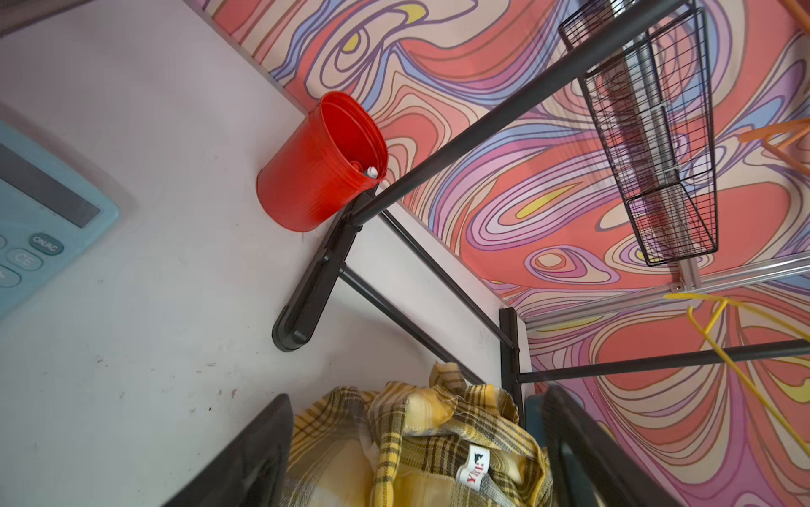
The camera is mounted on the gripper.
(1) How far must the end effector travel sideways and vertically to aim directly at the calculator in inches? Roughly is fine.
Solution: left 10; up 1
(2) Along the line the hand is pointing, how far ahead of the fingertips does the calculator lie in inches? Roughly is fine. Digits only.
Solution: 6
